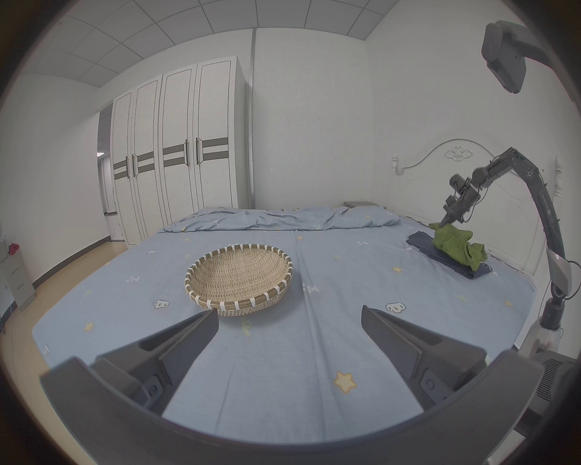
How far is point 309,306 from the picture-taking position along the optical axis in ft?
1.126

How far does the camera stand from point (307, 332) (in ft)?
0.919

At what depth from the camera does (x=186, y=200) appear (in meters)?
1.308

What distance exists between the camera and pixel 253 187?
1.813 metres

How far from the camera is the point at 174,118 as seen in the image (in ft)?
3.393

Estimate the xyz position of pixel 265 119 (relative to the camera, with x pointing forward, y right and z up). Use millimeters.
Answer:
(1566, -292, 1315)

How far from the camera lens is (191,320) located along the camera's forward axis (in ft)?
0.227

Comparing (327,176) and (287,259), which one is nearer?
(287,259)

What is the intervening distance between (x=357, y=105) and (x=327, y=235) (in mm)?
1884

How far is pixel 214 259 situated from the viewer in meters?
0.453

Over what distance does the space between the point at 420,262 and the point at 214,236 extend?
972 millimetres

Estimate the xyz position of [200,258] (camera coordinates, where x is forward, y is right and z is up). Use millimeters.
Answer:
(404, -254, -73)

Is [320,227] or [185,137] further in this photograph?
[185,137]

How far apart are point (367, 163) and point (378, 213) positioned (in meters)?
1.162

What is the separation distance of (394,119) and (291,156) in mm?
1207

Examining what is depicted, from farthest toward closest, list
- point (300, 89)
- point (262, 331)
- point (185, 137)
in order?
point (300, 89) > point (185, 137) > point (262, 331)

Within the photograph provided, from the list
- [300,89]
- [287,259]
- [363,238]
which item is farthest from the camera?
[300,89]

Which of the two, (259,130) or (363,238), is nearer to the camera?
(363,238)

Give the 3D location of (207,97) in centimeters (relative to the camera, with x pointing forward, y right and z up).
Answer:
(101.7, -73.6, 120.1)

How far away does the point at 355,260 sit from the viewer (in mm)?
551

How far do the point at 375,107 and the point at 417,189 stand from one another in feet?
4.046

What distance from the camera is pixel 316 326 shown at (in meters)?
0.293

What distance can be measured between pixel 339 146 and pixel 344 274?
178.4 centimetres
